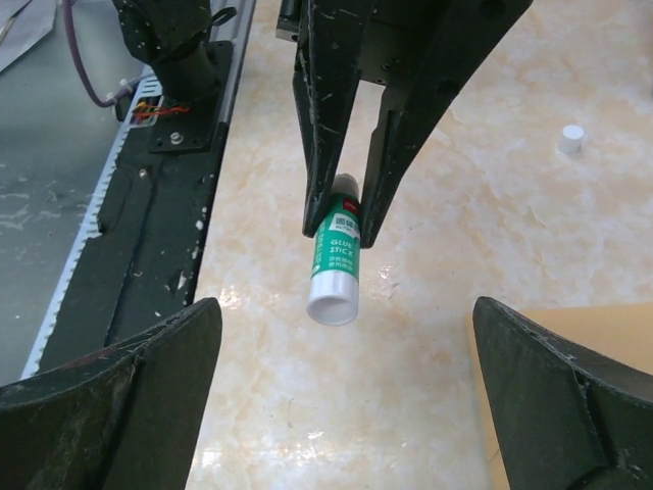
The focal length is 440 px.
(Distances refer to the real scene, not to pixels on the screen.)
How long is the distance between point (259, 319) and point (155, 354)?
0.913 ft

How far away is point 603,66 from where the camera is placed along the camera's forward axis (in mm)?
476

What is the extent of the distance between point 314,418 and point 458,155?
28.5 centimetres

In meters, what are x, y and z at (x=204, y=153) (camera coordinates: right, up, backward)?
(-0.132, 0.100, -0.493)

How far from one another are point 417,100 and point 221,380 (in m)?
0.277

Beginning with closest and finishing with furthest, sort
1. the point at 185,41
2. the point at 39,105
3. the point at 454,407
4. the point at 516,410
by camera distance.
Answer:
the point at 516,410, the point at 454,407, the point at 185,41, the point at 39,105

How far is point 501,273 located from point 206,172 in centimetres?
31.4

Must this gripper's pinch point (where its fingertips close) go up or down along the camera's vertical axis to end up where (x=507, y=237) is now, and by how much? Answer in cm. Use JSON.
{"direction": "up", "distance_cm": 2.8}

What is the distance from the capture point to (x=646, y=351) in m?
0.307

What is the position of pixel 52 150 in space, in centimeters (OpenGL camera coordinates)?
(-31.5, 10.9, -53.1)

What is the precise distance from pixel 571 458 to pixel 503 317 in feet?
0.146

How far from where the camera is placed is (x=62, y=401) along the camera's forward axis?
71 mm

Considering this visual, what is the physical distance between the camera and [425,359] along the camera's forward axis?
1.093ft

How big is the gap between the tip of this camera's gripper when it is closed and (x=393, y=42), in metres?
0.103

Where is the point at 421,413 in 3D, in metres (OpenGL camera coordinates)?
(0.069, -0.122, -0.312)

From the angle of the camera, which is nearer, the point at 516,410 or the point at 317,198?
the point at 516,410

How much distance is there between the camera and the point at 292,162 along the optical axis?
46.9 cm

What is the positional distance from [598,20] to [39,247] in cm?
68.5

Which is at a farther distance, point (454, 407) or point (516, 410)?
point (454, 407)

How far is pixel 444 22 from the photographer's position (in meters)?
0.132

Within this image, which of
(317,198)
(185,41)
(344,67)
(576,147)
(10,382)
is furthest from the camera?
(185,41)

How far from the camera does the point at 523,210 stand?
0.391 meters

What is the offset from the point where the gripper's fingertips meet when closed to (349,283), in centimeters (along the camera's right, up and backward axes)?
(0.1, 0.7, -1.6)

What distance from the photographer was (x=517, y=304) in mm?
344

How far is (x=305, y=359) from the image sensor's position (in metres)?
0.350

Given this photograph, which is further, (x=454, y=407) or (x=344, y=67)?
(x=454, y=407)

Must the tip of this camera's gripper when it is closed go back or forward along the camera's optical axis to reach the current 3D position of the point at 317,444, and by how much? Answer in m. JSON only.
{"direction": "forward", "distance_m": 0.165}
